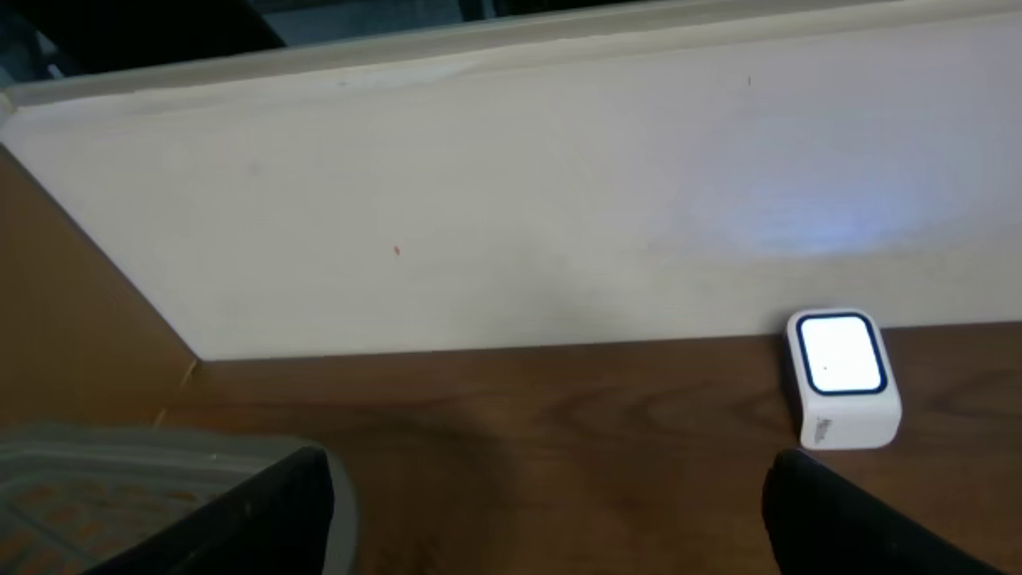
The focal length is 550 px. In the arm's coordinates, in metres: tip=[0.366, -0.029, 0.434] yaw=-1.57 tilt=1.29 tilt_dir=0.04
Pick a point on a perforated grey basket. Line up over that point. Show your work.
Perforated grey basket: pixel (98, 484)
Spot straight below the gripper: below the picture
Gap right in the picture ≈ -0.305 m
Gap up in the picture ≈ 0.118 m
Picture right, in the arm's axes = (cos(yaw), sin(yaw)) = (cos(-1.57), sin(-1.57)) = (0.001, -1.000)
Picture up, in the arm's axes = (-sin(yaw), cos(yaw)) = (1.000, 0.001)
Move = gap right × picture right + gap up × picture up = -0.305 × (0.001, -1.000) + 0.118 × (1.000, 0.001) = (0.118, 0.305) m
Target = tip + move = (0.366, -0.029) + (0.118, 0.305) = (0.484, 0.276) m
Length of the move = √(0.118² + 0.305²) = 0.327 m
Lined up to begin with (within 0.02 m)? 0.327 ≥ 0.02, so no
